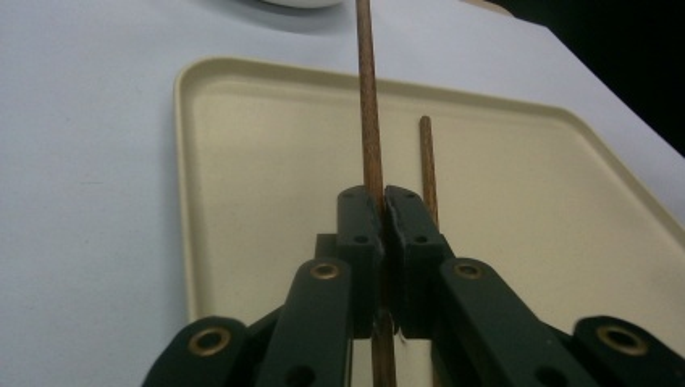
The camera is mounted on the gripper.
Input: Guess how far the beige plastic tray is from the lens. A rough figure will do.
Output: ~7 inches
